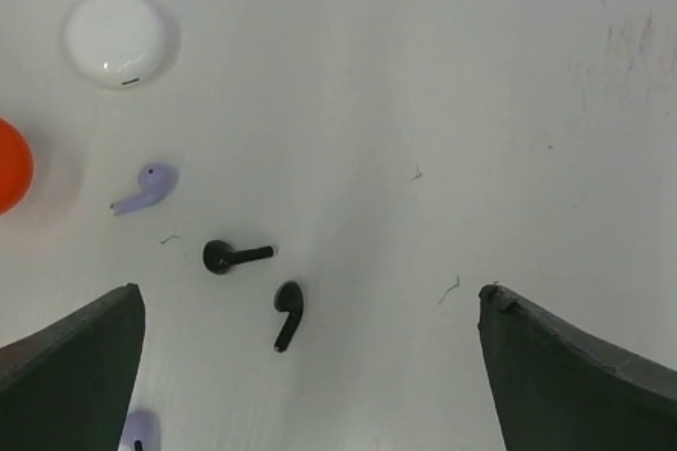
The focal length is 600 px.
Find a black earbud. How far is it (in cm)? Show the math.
Pixel: (289, 300)
Endpoints: (288, 282), (288, 346)
Size in the image = 346 - 282 = 64 px
Physical size ≈ 2.9 cm
Distance from the camera = focal length · physical size / size in the image = 600 · 2.9 / 64 = 27.2 cm
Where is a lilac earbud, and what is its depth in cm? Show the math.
Pixel: (156, 178)
Endpoints: (122, 214), (170, 166)
Size in the image = √((170 - 122)² + (214 - 166)²) = 68 px
Physical size ≈ 3.3 cm
Distance from the camera = focal length · physical size / size in the image = 600 · 3.3 / 68 = 29.1 cm
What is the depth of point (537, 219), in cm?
29.6
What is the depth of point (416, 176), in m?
0.297
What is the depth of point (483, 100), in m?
0.308
